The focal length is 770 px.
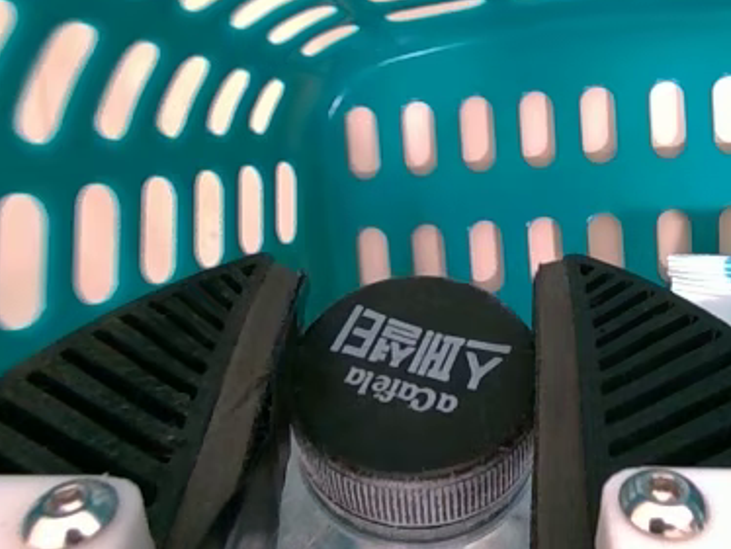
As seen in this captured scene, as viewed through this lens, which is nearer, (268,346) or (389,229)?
(268,346)

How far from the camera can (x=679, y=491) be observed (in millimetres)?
67

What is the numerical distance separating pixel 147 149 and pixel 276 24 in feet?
0.138

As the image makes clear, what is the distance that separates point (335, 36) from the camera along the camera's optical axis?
19.8 centimetres

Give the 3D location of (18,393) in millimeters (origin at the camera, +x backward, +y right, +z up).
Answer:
(-93, -39, -13)

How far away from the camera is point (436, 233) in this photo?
23.3 cm

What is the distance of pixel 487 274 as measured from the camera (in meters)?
0.232

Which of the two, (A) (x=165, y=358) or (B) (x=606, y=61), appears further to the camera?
(B) (x=606, y=61)

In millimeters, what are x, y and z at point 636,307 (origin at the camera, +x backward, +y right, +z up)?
(-105, 38, -5)

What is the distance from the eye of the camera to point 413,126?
22.8 cm

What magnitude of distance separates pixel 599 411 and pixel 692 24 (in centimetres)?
16.0

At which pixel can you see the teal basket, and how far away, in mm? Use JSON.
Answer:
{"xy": [626, 53], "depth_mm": 209}

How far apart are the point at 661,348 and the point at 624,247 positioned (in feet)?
0.433

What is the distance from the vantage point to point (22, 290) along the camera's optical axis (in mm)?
137

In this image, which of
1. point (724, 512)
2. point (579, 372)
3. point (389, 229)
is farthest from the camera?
point (389, 229)

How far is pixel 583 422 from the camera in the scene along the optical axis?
0.085 meters

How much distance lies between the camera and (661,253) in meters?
0.217

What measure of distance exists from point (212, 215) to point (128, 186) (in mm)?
29
